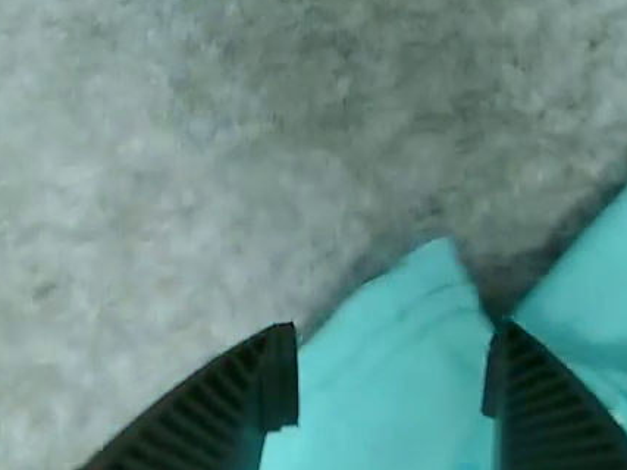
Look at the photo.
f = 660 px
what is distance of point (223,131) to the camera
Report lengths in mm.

roughly 167 mm

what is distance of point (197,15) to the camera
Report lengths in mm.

roughly 161 mm

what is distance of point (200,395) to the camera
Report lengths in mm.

roughly 109 mm

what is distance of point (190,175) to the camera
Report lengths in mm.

roughly 170 mm

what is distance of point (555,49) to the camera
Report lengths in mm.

roughly 158 mm

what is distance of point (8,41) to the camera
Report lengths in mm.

roughly 166 mm

